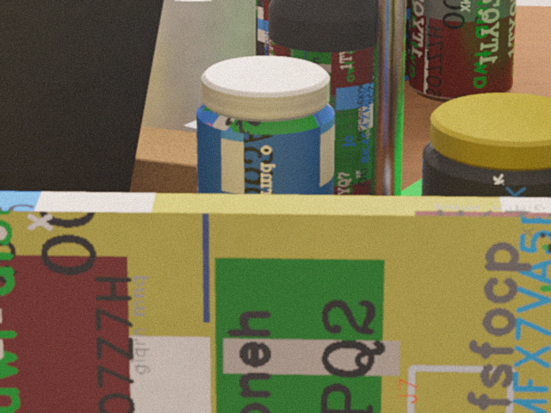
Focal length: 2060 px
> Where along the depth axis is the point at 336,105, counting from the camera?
Somewhere near 1204 millimeters.
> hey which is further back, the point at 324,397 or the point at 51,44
The point at 51,44 is the farther one.
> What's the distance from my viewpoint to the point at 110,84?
That's 1115 millimeters.
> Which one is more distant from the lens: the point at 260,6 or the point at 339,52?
The point at 260,6 is the farther one.
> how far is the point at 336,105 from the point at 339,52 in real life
Roughly 32 millimeters in a straight line.
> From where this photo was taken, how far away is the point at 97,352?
Estimated at 787 millimeters.
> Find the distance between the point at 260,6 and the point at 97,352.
~688 millimeters
